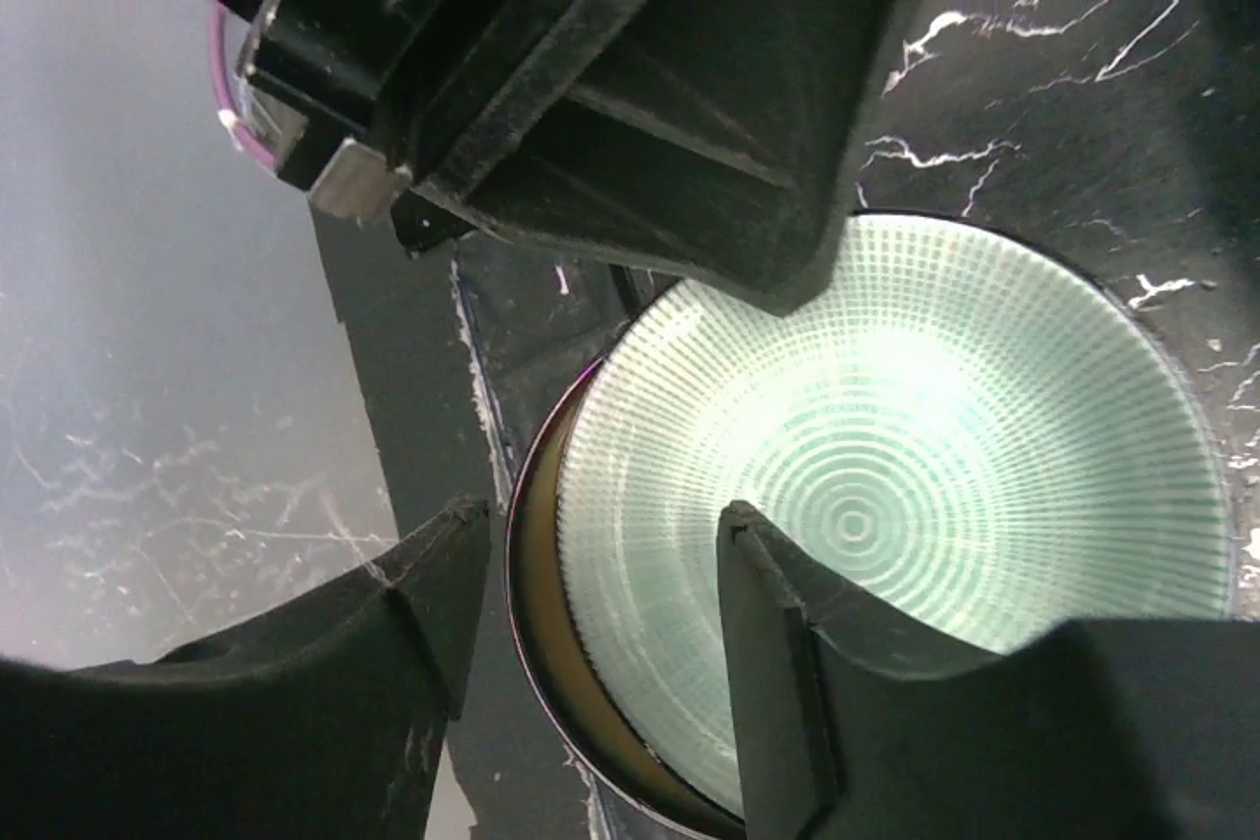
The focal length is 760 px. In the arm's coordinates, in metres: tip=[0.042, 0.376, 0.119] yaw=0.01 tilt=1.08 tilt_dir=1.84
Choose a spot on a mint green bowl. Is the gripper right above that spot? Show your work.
Mint green bowl: at (949, 420)
Where the gripper would land: (598, 517)
Error right in the image ≈ 0.064 m
Error up in the image ≈ 0.018 m
Image right, in the arm's axes = (cos(yaw), sin(yaw)) = (cos(0.01), sin(0.01)) = (1.000, 0.010)
Image up, in the arm's axes = (-sin(yaw), cos(yaw)) = (-0.010, 1.000)
Move = error right * image right + error up * image up = 0.064 * (1.000, 0.010) + 0.018 * (-0.010, 1.000) = (0.064, 0.019) m
Goal = tip + move = (0.042, 0.376) + (0.064, 0.019) = (0.106, 0.395) m
Length of the move = sqrt(0.064^2 + 0.019^2) = 0.067 m
Lined up (within 0.02 m)? 0.067 >= 0.02, so no
